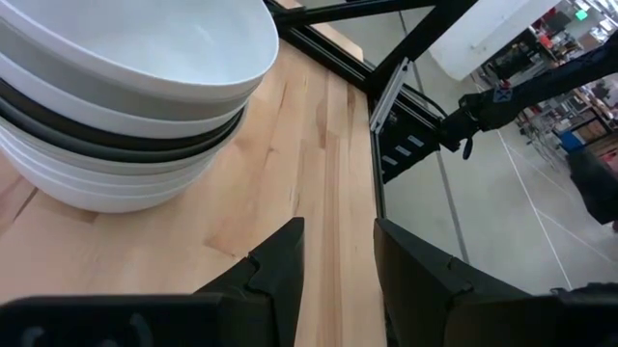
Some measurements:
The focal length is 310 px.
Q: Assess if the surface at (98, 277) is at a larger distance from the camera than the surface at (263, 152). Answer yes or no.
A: no
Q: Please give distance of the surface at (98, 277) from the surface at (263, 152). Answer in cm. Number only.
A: 22
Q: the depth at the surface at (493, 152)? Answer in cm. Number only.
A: 356
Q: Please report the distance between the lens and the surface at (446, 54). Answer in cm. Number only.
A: 394
